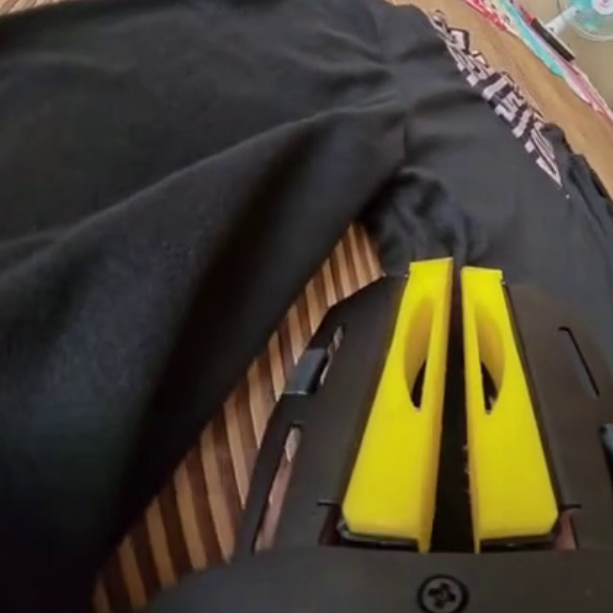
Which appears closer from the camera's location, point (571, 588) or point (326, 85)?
point (571, 588)

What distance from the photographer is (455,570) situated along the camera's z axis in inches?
1.90

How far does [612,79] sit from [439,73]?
8.783 ft

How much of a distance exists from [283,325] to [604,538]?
0.389 feet

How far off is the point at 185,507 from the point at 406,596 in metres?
0.075

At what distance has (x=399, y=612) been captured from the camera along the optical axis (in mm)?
46

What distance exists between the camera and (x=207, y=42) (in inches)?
7.31

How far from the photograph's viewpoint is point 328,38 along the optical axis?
0.233m

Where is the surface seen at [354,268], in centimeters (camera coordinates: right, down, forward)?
(2.0, -1.6, 17.7)

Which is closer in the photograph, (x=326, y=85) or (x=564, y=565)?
(x=564, y=565)

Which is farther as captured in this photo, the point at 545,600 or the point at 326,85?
the point at 326,85

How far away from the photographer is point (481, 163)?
0.851ft

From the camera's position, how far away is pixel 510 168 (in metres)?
0.281

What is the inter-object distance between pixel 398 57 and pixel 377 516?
31.0 centimetres

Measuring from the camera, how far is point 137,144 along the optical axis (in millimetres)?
144

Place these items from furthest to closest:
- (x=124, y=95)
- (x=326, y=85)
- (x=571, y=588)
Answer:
(x=326, y=85), (x=124, y=95), (x=571, y=588)

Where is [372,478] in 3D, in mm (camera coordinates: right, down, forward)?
(10, 30, 69)

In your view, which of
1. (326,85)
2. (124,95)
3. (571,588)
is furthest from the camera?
(326,85)

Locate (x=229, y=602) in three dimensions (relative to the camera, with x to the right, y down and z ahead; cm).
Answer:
(-1.5, 4.2, 5.3)

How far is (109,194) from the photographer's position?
5.17 inches

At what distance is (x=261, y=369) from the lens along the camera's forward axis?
5.41 inches

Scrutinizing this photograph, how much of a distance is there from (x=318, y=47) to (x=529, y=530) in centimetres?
26.1

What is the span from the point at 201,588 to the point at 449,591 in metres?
0.037
